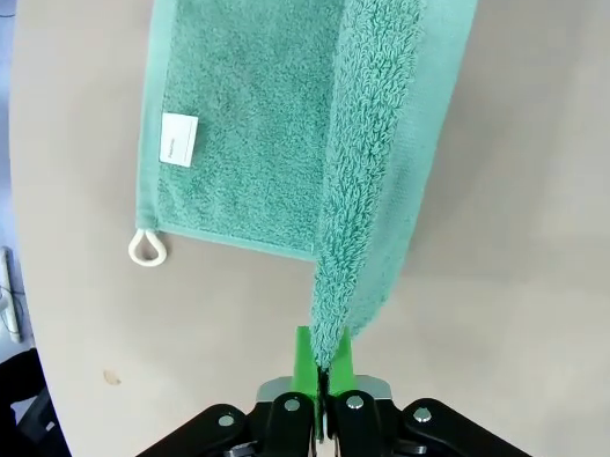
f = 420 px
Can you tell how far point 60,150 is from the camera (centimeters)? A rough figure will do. 28 centimeters.
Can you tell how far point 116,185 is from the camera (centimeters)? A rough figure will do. 28 centimeters.
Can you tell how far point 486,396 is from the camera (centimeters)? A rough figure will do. 28 centimeters.
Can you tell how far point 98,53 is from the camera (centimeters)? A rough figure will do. 25 centimeters.
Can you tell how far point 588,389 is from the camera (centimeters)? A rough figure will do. 26 centimeters.
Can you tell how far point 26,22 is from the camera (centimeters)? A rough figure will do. 26 centimeters.
